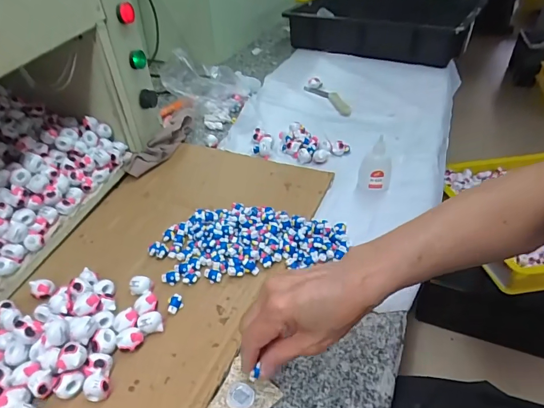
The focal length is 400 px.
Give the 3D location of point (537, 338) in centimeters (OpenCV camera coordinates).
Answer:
(70.5, 36.0, 110.0)

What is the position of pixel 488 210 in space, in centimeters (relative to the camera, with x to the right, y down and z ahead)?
(17.9, 0.6, 34.1)

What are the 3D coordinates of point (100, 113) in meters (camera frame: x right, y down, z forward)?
(-0.273, -0.144, 0.619)

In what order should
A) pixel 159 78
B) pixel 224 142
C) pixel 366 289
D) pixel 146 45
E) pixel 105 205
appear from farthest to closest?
pixel 146 45
pixel 159 78
pixel 224 142
pixel 105 205
pixel 366 289

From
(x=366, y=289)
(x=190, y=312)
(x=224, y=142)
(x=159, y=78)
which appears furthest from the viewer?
(x=159, y=78)

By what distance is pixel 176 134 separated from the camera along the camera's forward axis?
0.717 metres

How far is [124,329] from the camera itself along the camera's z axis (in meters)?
0.400

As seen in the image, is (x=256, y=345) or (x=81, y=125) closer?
(x=256, y=345)

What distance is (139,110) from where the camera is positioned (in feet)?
2.155

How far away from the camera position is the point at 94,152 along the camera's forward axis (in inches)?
23.55

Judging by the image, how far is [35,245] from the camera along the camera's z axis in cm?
48.1

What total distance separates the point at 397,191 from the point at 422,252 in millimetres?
281

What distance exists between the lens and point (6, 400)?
33.7 centimetres

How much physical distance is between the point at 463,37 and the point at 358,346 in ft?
2.640

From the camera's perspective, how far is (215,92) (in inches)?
33.67

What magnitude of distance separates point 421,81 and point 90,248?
0.805 m

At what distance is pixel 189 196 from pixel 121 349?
0.264 m

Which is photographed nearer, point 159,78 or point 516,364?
point 159,78

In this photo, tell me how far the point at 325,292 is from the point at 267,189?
12.27 inches

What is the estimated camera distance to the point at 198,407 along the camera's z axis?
0.351 metres

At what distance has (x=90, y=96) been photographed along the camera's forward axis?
59.9 centimetres

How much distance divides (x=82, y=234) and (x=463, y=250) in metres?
0.462
